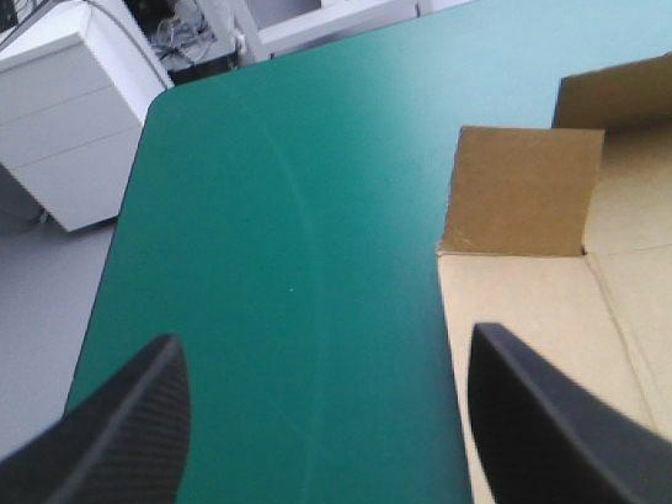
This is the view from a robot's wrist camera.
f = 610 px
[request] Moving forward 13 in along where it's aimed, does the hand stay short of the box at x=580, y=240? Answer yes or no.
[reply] No
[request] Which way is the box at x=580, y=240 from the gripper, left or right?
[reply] right
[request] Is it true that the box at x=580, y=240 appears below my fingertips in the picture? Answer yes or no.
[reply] No
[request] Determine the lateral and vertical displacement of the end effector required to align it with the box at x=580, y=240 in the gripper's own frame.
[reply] Right by 6.6 in and down by 3.3 in
